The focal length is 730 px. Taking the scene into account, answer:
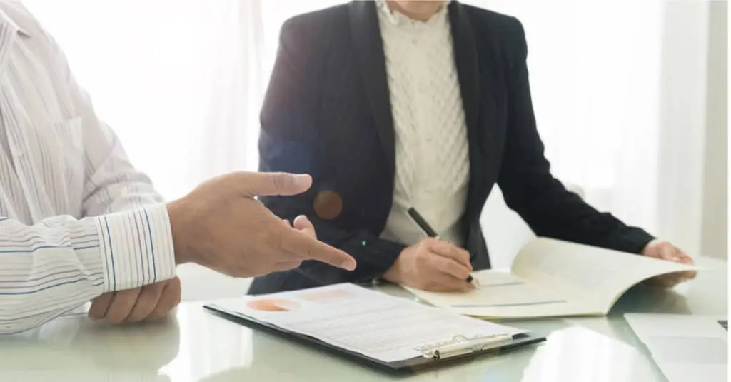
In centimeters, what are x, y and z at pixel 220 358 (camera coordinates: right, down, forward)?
(-12, 14, 61)

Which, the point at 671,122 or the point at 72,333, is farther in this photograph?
the point at 671,122

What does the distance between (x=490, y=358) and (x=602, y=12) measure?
1.55 metres

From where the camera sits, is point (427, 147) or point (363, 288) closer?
point (363, 288)

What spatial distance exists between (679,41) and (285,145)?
130 centimetres

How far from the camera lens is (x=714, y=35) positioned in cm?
192

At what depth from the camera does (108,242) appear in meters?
0.64

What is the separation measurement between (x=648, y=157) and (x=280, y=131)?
1.23 m

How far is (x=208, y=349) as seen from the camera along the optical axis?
638mm

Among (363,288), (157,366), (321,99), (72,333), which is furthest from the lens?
(321,99)

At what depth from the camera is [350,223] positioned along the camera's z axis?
1134 millimetres

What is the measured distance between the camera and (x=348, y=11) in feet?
4.02

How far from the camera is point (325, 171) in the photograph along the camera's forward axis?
3.75 ft

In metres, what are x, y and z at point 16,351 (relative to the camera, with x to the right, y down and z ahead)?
(-0.30, 0.14, 0.63)

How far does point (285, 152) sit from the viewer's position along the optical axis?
1.12m

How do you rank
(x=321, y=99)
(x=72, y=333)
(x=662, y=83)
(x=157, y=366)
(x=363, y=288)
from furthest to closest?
(x=662, y=83) > (x=321, y=99) > (x=363, y=288) > (x=72, y=333) > (x=157, y=366)

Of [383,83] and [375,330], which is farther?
[383,83]

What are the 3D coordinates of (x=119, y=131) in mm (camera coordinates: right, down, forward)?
(-548, -132, 1619)

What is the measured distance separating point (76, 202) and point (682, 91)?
1.60 metres

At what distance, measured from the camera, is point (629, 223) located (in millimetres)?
2000

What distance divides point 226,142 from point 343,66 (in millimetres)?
613

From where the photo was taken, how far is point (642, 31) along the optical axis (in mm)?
1927

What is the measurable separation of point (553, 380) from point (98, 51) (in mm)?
1330
